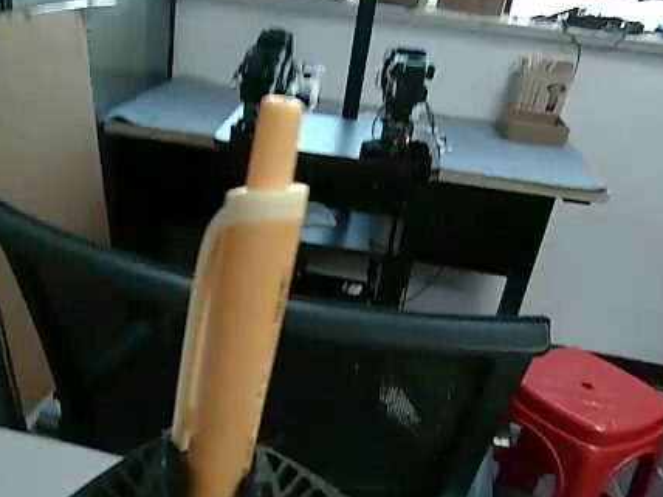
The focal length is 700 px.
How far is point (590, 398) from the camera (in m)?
1.341
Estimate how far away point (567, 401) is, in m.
1.327
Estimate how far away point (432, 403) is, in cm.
57.7
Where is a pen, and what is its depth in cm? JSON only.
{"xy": [243, 288], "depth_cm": 11.3}
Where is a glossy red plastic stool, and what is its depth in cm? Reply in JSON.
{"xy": [584, 428], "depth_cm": 127.2}
